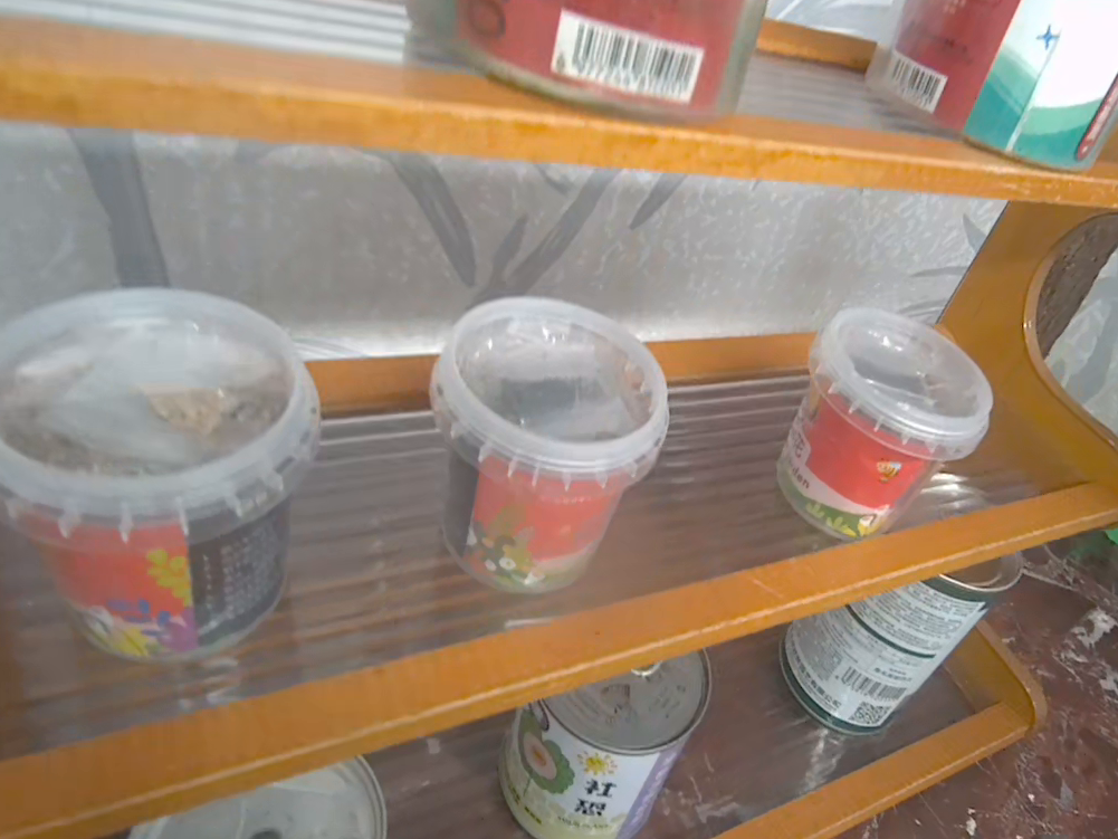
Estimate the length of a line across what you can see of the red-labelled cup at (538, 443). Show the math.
Real size ≈ 5.9 cm
Endpoints: (450, 451), (665, 432)
Apparent size = √((665 − 450)² + (451 − 432)²) = 216 px
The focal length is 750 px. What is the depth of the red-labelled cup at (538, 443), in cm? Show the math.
Distance from the camera = focal length × real size ÷ apparent size = 750 × 5.9 ÷ 216 = 20.5 cm
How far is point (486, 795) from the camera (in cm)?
34.6
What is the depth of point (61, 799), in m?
0.16
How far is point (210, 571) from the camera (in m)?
0.18
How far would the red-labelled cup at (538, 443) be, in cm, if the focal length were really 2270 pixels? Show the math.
Distance from the camera = focal length × real size ÷ apparent size = 2270 × 5.9 ÷ 216 = 62.0 cm
